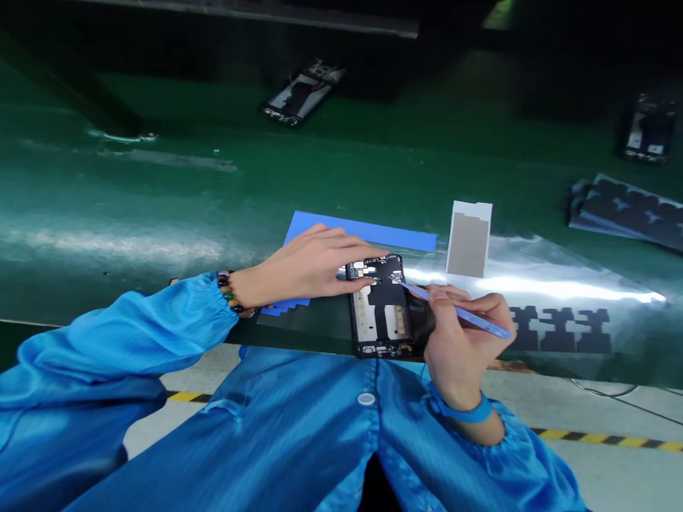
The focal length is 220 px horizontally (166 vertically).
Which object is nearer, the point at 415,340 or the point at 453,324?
the point at 453,324

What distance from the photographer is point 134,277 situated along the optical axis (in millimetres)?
264

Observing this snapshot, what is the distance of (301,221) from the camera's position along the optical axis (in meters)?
0.300

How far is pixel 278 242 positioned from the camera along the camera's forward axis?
0.292 metres

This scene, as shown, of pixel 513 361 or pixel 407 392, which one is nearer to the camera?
pixel 407 392

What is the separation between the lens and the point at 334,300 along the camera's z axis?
0.951ft

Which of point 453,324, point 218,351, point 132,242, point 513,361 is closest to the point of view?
point 453,324

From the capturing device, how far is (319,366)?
11.94 inches

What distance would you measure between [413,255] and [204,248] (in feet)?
0.919

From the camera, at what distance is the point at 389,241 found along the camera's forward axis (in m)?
0.308

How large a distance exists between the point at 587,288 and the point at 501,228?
0.521 feet

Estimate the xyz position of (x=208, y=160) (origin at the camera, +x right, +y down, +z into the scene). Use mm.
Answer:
(-189, -182, 298)

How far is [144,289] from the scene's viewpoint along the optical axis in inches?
10.40

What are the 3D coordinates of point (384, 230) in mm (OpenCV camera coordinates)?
(58, -47, 313)

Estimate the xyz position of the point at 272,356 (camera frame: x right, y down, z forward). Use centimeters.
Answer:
(-12.3, 23.6, 38.5)

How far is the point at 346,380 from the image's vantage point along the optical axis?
0.937 ft

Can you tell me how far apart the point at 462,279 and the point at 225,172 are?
38.3 cm

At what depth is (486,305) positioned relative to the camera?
0.761 feet

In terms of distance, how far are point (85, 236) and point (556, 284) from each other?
0.643 meters

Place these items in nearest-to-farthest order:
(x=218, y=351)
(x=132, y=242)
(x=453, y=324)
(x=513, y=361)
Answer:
(x=453, y=324)
(x=132, y=242)
(x=513, y=361)
(x=218, y=351)

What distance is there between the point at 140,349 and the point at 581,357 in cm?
51.9

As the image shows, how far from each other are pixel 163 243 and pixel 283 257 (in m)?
0.184
